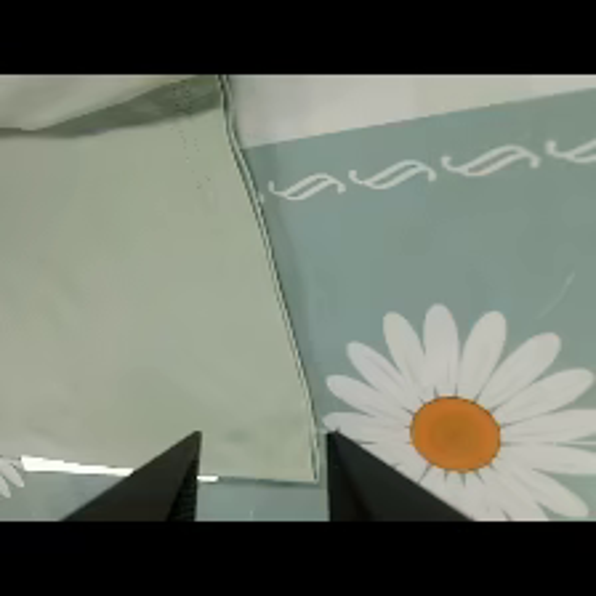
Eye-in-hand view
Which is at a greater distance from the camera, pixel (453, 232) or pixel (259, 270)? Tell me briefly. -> pixel (259, 270)
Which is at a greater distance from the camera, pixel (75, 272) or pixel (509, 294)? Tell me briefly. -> pixel (75, 272)
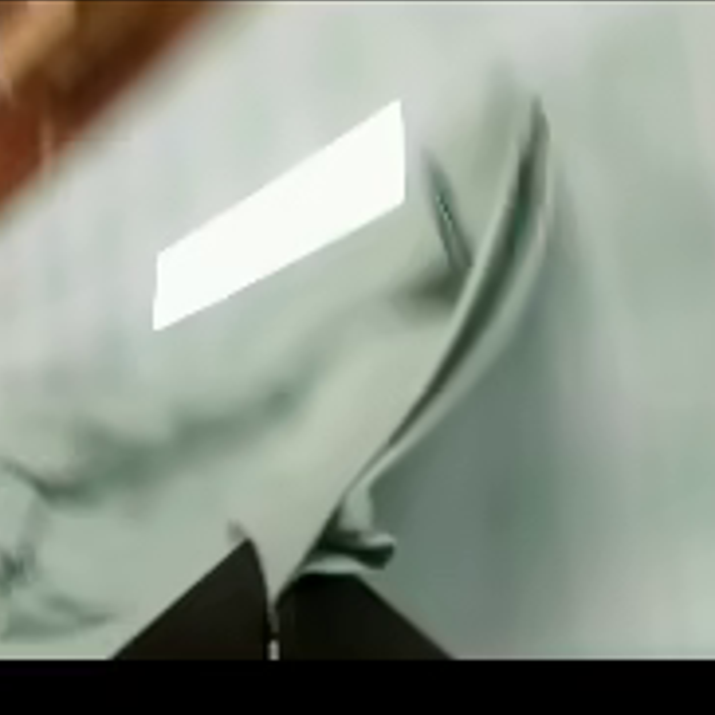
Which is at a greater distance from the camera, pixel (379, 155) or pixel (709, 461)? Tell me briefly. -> pixel (379, 155)
